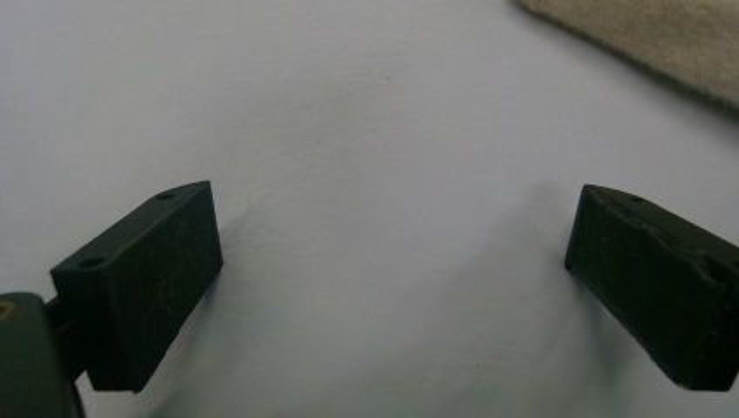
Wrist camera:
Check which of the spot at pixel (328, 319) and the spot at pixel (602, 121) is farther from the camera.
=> spot at pixel (602, 121)
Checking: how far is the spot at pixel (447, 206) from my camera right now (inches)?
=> 4.2
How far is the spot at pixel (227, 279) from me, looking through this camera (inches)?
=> 3.8
